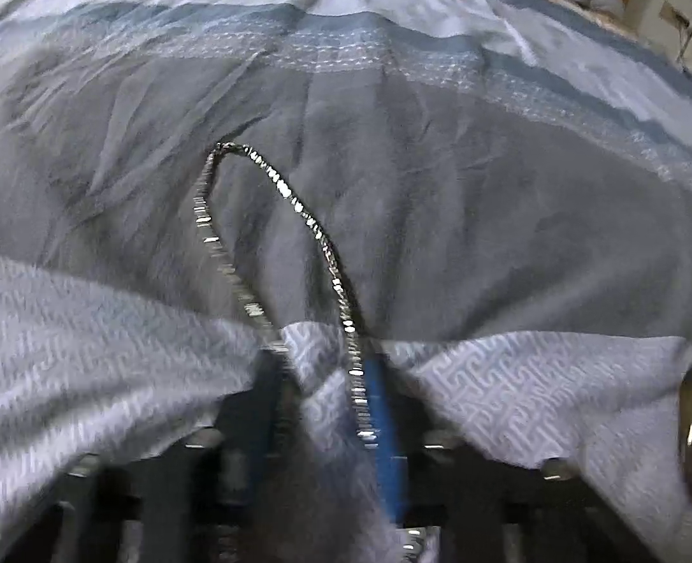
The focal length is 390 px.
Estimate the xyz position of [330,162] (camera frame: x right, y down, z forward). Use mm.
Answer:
(-6, -48, 155)

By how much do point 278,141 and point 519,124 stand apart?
147mm

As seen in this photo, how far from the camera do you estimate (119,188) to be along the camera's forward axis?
12.9 cm

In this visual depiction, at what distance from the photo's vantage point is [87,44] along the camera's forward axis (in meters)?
0.19

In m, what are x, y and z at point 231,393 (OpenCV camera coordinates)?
(-0.029, 0.029, 0.096)

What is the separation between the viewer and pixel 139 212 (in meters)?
0.12

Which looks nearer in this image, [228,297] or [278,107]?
[228,297]

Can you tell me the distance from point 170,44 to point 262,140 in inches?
4.91

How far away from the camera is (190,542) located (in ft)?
0.17

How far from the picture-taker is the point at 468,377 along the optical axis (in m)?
0.11

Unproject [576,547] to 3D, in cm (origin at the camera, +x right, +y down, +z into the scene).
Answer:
(4.3, 4.9, 5.1)

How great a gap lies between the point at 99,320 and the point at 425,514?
102 millimetres

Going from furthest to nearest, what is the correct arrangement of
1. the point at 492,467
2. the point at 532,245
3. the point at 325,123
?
the point at 325,123
the point at 532,245
the point at 492,467

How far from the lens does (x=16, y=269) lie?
0.10 meters

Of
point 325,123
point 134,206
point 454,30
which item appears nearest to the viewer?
point 134,206

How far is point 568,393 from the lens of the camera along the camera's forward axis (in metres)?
0.12

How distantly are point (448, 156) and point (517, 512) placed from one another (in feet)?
0.49

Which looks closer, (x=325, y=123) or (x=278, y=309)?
(x=278, y=309)

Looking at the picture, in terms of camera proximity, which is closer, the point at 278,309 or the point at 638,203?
the point at 278,309

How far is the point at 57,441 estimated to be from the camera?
0.259 ft

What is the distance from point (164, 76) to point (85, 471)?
0.19m

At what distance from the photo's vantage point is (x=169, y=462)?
0.228 feet
